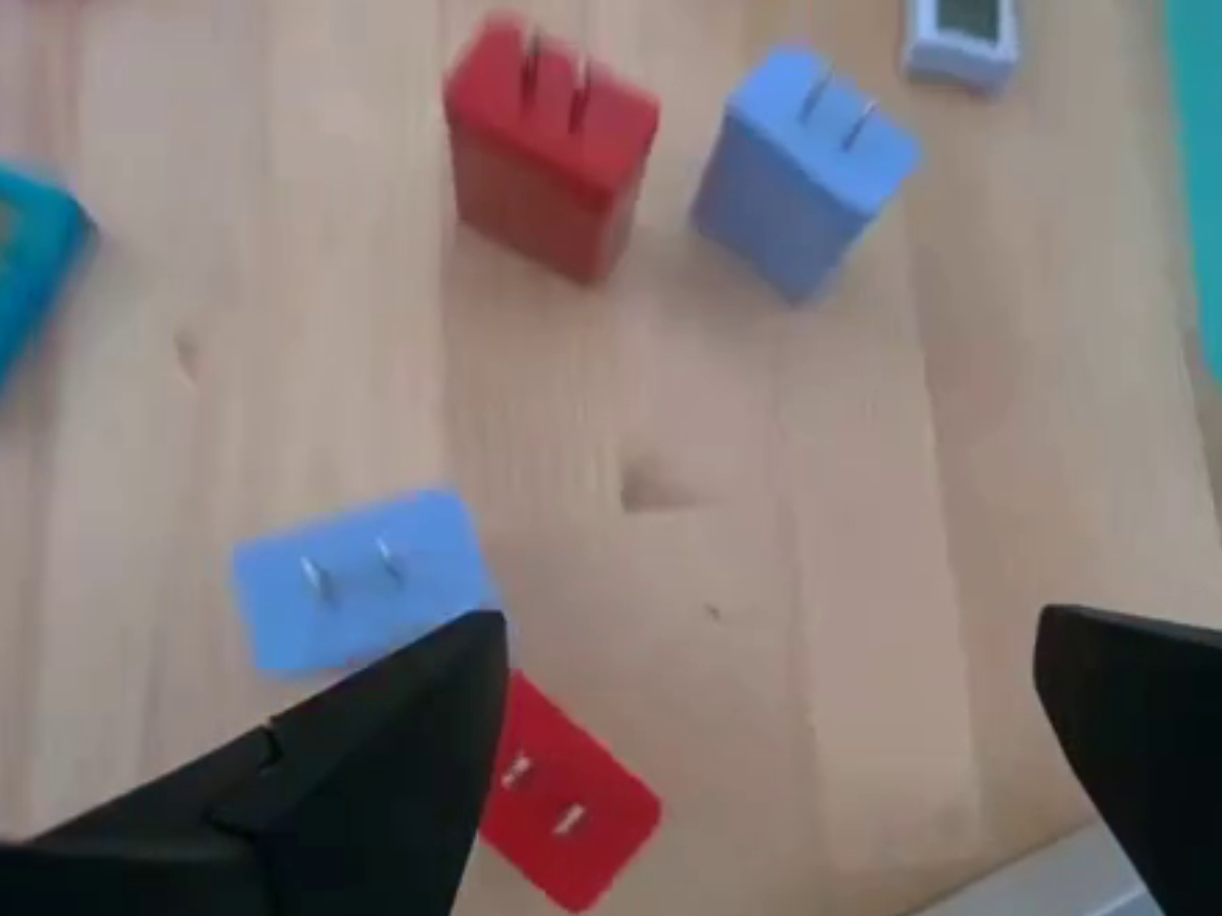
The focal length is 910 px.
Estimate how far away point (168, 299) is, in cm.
23.6
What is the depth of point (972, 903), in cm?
23.1
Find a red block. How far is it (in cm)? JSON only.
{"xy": [549, 135], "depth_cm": 20.6}
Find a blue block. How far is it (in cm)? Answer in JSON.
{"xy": [808, 168], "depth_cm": 22.0}
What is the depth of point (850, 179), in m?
0.221
